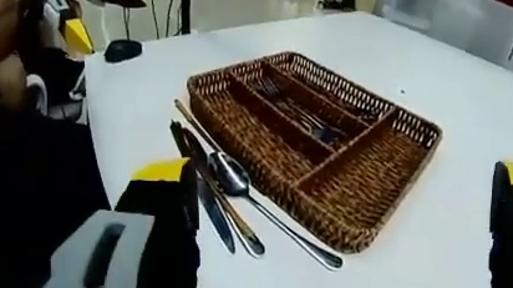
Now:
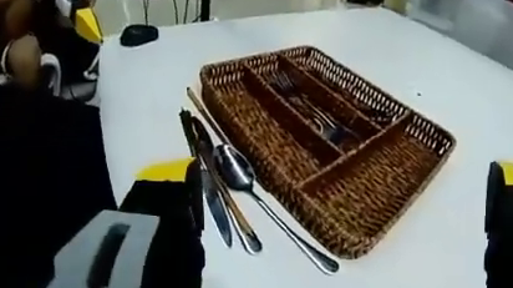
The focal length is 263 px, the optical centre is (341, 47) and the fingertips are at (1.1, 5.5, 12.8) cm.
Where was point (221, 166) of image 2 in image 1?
[216, 173]
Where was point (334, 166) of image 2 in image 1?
[326, 163]
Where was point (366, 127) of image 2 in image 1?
[354, 125]
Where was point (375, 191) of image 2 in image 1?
[369, 186]
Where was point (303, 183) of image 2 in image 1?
[298, 183]
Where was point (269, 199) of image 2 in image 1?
[266, 202]
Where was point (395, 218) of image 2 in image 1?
[392, 209]
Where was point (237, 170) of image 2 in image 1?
[232, 175]
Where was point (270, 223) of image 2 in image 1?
[270, 225]
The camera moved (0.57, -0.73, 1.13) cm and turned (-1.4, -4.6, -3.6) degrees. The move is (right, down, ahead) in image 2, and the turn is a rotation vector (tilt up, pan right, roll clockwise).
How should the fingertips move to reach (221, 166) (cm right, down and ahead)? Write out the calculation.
In image 1: (216, 173)
Lens distortion: too large to triangulate
Depth ~ 26.4 cm
Right of the camera ~ -14.2 cm
Down from the camera ~ 14.1 cm
From the fingertips = (right, down, depth) - fingertips = (-14.2, 14.1, 26.4) - (1.1, 5.5, 12.8) = (-15.3, 8.6, 13.6) cm
Would the fingertips close on that exact spot? no
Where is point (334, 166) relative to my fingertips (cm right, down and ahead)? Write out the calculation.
In image 1: (326, 163)
Lens distortion: too large to triangulate
Depth ~ 28.1 cm
Right of the camera ~ -0.8 cm
Down from the camera ~ 13.7 cm
From the fingertips = (right, down, depth) - fingertips = (-0.8, 13.7, 28.1) - (1.1, 5.5, 12.8) = (-1.9, 8.2, 15.3) cm
Would the fingertips close on that exact spot? no
